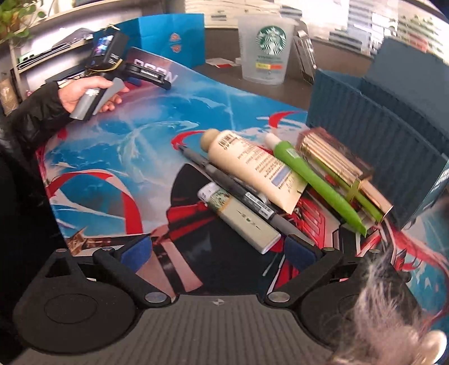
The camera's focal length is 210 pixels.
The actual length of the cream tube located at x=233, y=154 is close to 12 cm.
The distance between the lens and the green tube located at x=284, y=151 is 21 cm.
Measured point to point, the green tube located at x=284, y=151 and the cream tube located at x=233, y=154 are 6 cm apart.
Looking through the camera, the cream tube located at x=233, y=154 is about 20 cm away.
